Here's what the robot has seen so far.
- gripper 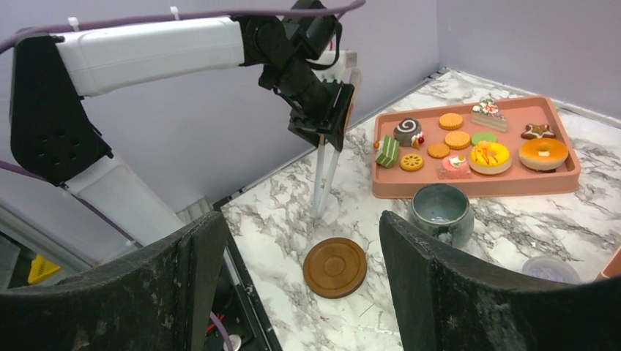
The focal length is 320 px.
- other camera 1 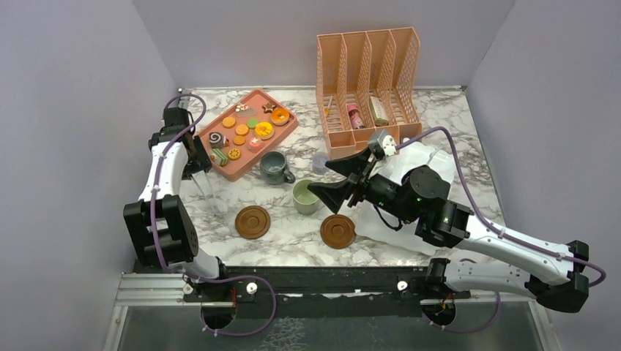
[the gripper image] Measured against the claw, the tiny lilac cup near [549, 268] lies right.
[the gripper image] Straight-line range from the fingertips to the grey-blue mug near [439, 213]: 39.5 cm.
